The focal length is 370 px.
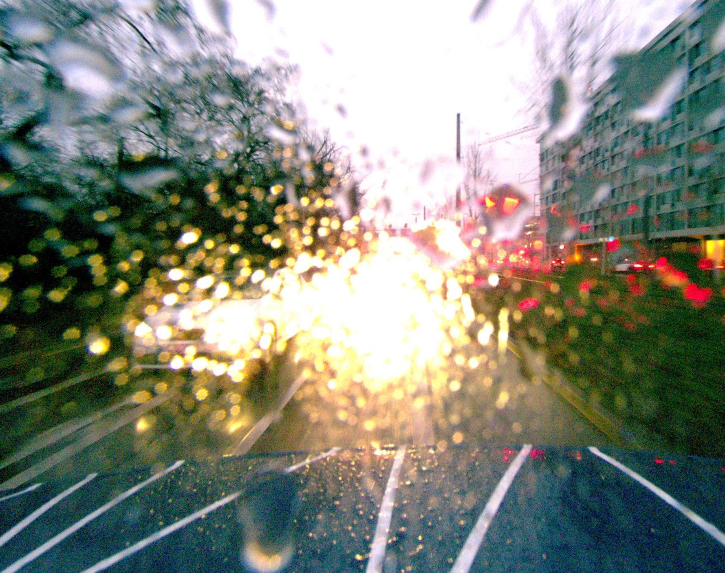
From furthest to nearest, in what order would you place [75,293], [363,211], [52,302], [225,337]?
[363,211] → [75,293] → [52,302] → [225,337]

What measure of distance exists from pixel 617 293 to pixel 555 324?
898cm

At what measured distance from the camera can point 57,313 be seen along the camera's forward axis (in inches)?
383

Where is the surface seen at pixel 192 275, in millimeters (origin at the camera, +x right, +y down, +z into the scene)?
(-7209, -550, 17079)

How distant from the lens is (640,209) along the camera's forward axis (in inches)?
2001

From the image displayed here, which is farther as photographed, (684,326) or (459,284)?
(459,284)

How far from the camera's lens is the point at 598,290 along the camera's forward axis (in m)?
15.0

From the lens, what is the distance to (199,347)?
16.8 ft

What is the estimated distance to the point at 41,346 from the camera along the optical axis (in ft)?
27.4

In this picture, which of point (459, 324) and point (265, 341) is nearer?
point (265, 341)

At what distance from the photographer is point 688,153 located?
133 feet

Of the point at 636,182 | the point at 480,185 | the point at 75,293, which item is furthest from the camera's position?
the point at 636,182

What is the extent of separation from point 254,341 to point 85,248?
8.63m

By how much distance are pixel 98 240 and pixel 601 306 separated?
14.7 metres

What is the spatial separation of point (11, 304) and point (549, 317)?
1258 cm

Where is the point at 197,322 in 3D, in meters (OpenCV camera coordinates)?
(-2.25, 0.49, 5.53)

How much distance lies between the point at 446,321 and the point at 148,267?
975cm

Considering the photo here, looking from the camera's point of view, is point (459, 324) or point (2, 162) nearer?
point (459, 324)

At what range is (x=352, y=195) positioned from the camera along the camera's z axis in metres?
38.0

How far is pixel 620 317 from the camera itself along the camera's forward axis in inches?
333

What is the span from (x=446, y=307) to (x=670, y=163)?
52.6 m

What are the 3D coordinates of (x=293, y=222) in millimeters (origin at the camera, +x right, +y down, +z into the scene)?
(-4849, -4747, 27568)

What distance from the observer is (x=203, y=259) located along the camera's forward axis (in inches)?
670
